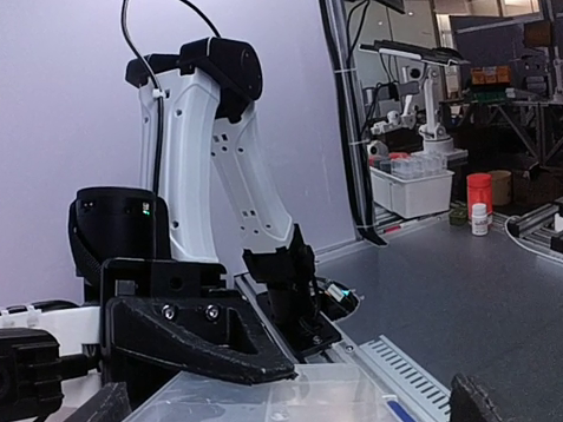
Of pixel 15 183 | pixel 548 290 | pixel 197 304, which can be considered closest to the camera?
pixel 197 304

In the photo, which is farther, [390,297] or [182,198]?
[390,297]

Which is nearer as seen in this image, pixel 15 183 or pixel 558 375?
pixel 558 375

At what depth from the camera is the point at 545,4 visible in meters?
2.750

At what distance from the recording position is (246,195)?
0.496 metres

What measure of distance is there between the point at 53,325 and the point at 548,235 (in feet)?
2.766

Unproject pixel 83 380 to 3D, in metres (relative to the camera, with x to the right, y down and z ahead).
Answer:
(-0.090, 0.077, 0.164)

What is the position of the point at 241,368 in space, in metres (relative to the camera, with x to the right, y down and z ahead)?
(-0.014, 0.055, 0.138)

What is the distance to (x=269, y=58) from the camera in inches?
29.21

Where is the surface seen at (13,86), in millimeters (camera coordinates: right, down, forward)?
(-462, -211, 594)

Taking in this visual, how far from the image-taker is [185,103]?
0.332 metres

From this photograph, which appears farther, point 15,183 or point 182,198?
point 15,183

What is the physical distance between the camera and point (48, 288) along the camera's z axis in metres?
0.688

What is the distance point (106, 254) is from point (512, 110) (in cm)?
399.3

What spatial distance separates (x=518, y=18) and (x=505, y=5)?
2.048 m

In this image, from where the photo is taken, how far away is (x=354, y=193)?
0.854m

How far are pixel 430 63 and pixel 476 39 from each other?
349.2 cm

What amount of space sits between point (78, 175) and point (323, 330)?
1.586 feet

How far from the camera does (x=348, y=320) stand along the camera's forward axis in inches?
23.30

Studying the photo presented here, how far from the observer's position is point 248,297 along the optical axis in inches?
28.29

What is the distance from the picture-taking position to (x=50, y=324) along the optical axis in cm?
16.0

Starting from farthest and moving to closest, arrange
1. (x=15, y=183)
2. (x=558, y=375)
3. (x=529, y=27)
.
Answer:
(x=529, y=27), (x=15, y=183), (x=558, y=375)

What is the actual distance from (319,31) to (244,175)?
43.4cm
